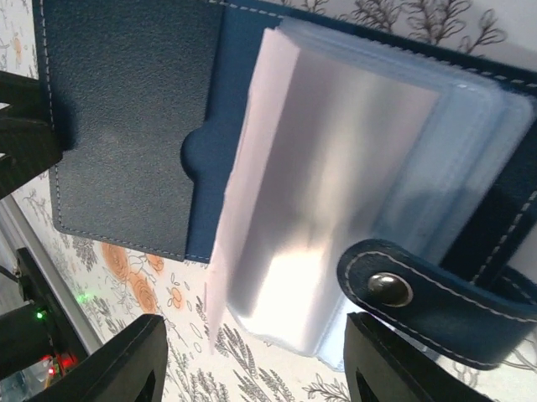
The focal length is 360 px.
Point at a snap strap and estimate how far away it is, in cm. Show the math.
Pixel: (466, 314)
Endpoints: (342, 254), (528, 334)
Span in pixels = √((528 − 342)² + (334 − 254)²) = 202 px
Real span ≈ 4.2 cm
Distance from the camera = focal length × real span ÷ span in pixels = 360 × 4.2 ÷ 202 = 7.5 cm
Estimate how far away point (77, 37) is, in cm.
11.7
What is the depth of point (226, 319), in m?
0.18
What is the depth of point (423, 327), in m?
0.08
